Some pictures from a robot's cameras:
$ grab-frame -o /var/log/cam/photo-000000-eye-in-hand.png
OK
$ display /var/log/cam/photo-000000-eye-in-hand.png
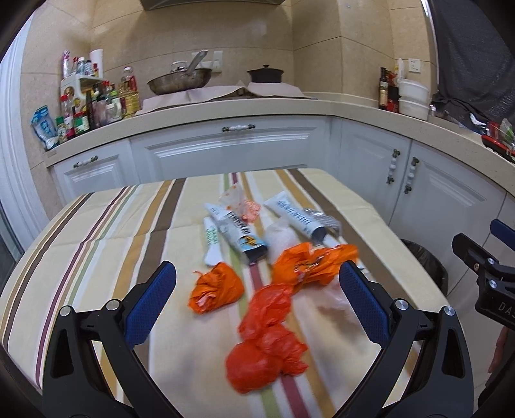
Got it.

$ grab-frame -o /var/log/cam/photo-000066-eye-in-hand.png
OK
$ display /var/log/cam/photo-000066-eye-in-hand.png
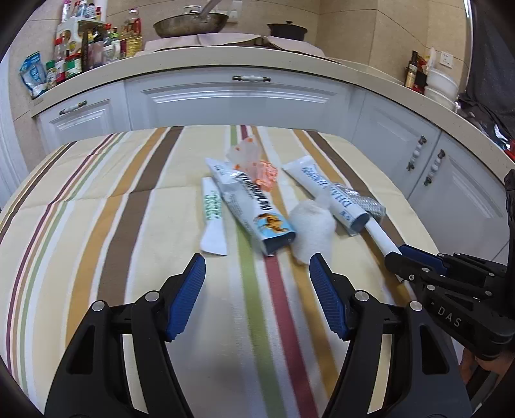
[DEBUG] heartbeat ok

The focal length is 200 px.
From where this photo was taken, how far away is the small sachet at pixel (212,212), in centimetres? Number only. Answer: 17.9
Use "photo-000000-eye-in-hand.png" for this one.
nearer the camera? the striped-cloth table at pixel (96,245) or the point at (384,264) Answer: point at (384,264)
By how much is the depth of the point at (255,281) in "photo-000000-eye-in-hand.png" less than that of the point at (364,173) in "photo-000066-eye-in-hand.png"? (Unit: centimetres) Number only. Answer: 7.8
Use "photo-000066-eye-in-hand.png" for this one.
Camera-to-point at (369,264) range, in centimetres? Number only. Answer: 16.3
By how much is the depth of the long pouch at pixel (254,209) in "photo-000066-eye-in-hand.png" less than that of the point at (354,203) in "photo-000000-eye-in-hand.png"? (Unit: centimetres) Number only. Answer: 18.4
